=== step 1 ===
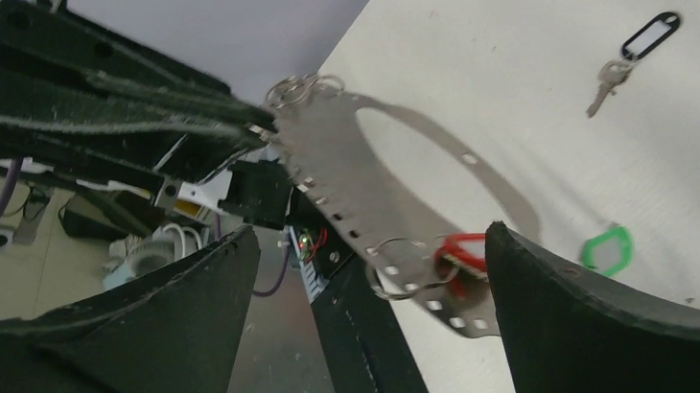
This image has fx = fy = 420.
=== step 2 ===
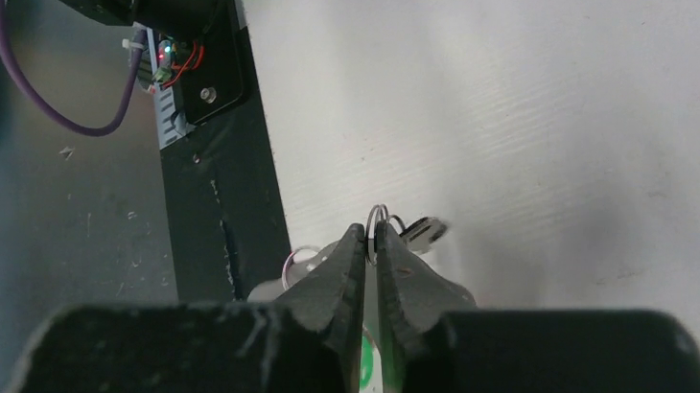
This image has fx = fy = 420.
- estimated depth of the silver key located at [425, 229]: 25.2 centimeters.
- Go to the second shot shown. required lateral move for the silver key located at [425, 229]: Right.
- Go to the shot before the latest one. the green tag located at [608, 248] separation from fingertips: 25.9 centimeters.
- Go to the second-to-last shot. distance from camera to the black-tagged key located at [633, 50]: 35.1 centimeters.
